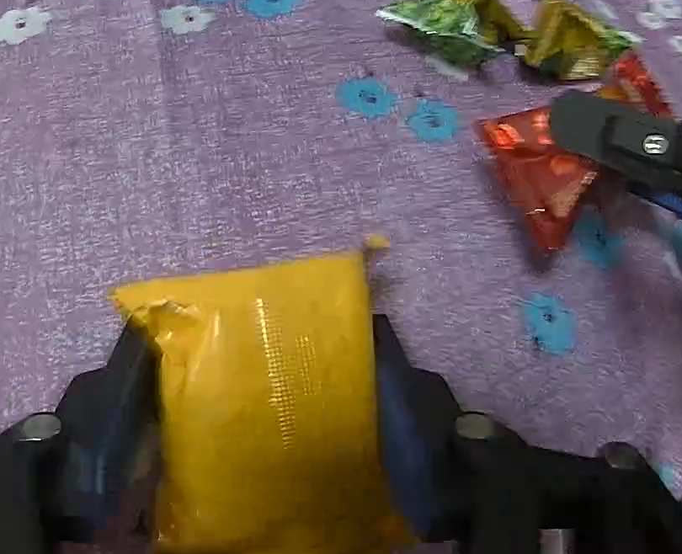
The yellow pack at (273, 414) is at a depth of 0.10 metres.
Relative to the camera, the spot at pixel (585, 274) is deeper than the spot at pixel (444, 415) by 0.09 metres.
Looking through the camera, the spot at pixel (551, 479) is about 0.08 metres away.
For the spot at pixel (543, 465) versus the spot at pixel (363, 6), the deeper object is the spot at pixel (363, 6).
